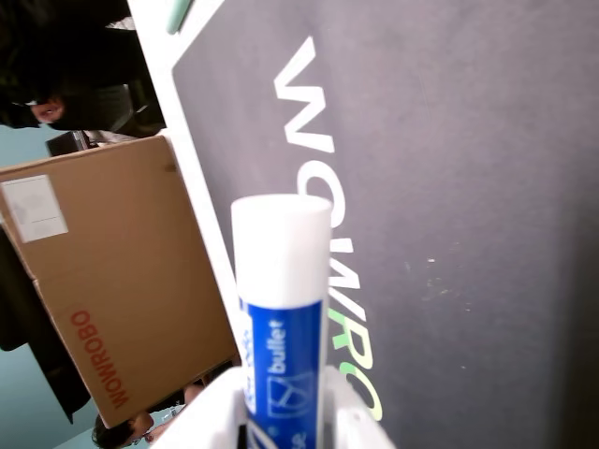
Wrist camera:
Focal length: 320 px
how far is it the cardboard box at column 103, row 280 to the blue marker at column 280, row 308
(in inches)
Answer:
18.7 in
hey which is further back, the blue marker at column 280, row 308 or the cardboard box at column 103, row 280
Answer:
The cardboard box
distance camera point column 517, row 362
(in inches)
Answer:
4.5 in
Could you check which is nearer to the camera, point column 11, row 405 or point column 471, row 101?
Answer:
Point column 471, row 101
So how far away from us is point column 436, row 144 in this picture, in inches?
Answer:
4.4 in
